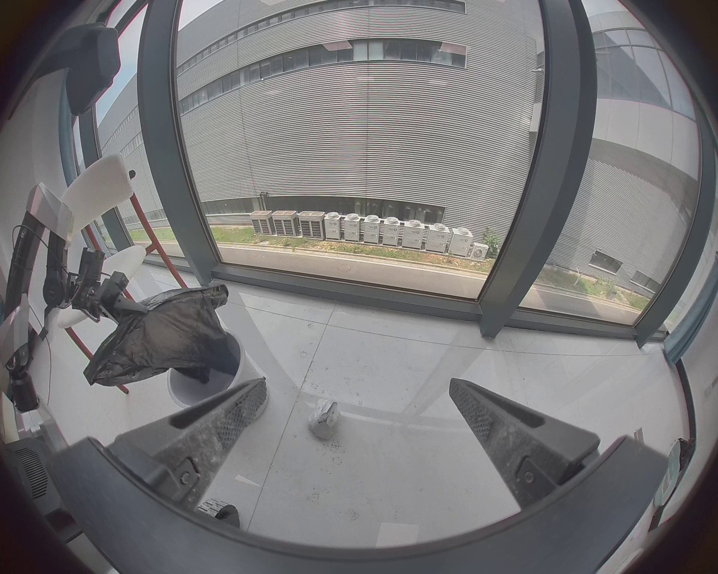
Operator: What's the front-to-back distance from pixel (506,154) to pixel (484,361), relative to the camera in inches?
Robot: 8.1 inches
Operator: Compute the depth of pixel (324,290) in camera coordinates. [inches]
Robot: 33.9 inches
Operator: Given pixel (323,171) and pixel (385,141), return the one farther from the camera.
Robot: pixel (323,171)
